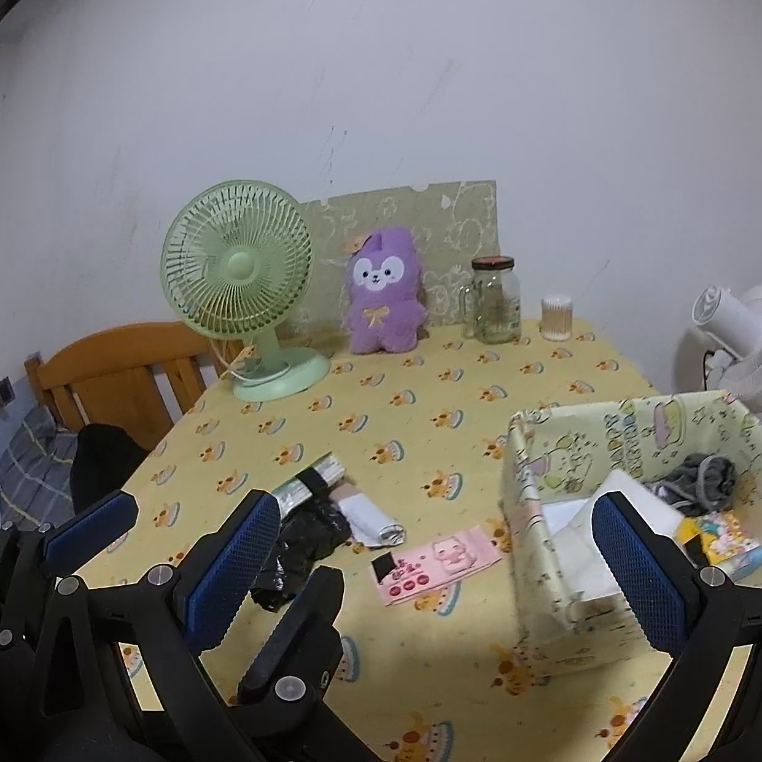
Prompt: A helper must lay a rope straight from the camera to one object. Which requires the longest rope, the purple plush rabbit or the pink wipes pack?
1. the pink wipes pack 2. the purple plush rabbit
Response: 2

Prompt: A robot reported the pink wipes pack as the less distant object compared with the purple plush rabbit. Was that report accurate?
1. no 2. yes
Response: 2

Prompt: Would a photo of the pink wipes pack taken from the same distance as one of the purple plush rabbit show it larger?
1. no 2. yes
Response: 1

Prompt: Which one is the better candidate to be covered up by placing the other over it, the purple plush rabbit or the pink wipes pack?
1. the pink wipes pack 2. the purple plush rabbit
Response: 1

Prompt: Between the yellow cartoon storage box at (562, 452) and the image centre, which has the smaller pixel x-coordinate, the centre or the object?
1. the object 2. the centre
Response: 2

